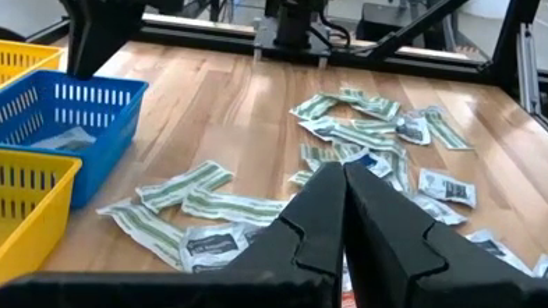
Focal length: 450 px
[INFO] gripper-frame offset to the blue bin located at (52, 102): 26.2 cm left, 8.8 cm down, 33.1 cm forward
